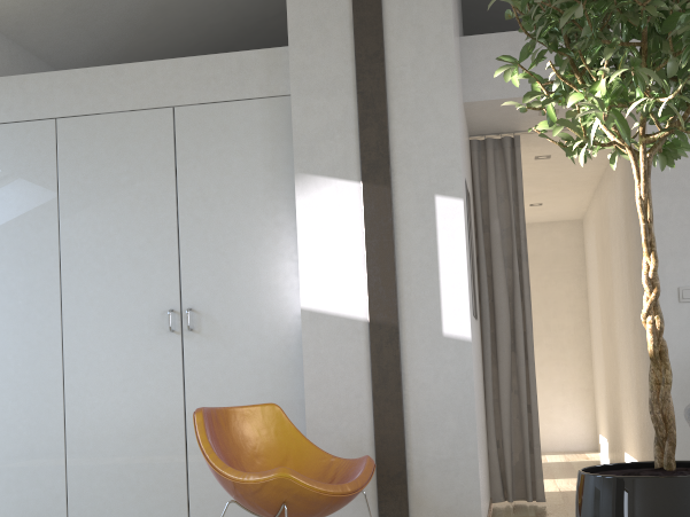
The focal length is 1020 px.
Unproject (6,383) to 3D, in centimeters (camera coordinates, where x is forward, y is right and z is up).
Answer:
(523, -176, -65)

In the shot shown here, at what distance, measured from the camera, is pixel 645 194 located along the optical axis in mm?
2562

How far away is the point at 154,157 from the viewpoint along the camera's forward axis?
5229 mm

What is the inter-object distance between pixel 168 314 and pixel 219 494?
0.94m

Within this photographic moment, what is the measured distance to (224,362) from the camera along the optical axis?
16.6 feet

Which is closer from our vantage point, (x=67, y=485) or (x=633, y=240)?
(x=67, y=485)

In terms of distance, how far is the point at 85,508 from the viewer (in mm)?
5084

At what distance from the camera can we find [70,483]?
511 centimetres

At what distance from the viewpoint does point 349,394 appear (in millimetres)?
4781

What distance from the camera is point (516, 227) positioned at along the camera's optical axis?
6.38 metres

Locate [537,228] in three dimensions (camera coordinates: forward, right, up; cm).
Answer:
(1032, 194, 30)

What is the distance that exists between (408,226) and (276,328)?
834 millimetres

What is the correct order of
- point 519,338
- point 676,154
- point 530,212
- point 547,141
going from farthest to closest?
point 530,212, point 547,141, point 519,338, point 676,154

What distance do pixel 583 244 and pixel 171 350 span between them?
611 centimetres

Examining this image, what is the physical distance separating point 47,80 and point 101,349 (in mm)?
1446

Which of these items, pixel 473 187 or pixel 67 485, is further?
pixel 473 187

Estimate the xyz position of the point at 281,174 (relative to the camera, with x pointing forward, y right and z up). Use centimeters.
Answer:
(511, -32, 42)

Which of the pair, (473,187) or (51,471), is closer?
(51,471)

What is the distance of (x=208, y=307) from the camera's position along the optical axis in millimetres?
5096

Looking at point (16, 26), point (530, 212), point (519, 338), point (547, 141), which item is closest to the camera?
point (16, 26)

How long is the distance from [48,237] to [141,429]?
1.11 m

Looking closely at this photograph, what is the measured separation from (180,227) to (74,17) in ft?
5.41

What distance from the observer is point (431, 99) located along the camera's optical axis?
4878mm
